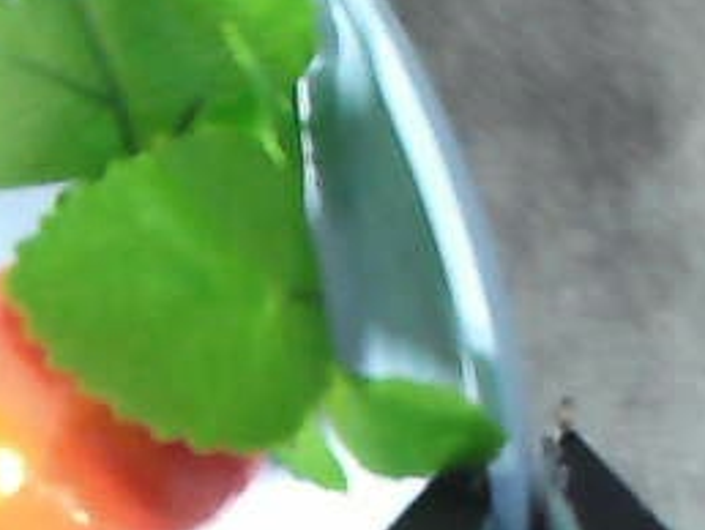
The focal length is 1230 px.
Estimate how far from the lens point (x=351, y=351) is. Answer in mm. Point (x=351, y=351) sits about 138 millimeters away.
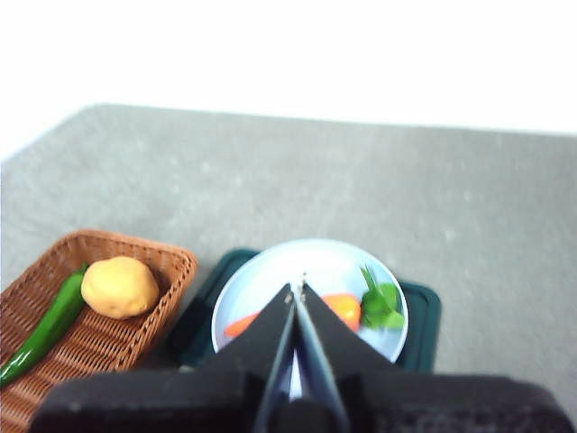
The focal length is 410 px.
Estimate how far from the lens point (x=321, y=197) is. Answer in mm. Point (x=321, y=197) sits about 609 millimeters away.
